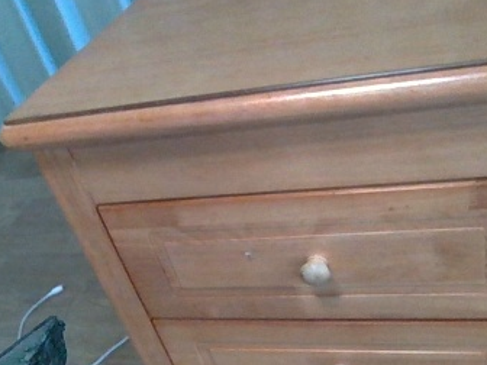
Prompt: Does the drawer at (451,251) lie closer than 1m to the tips of the claw? (Y/N)
Response: Y.

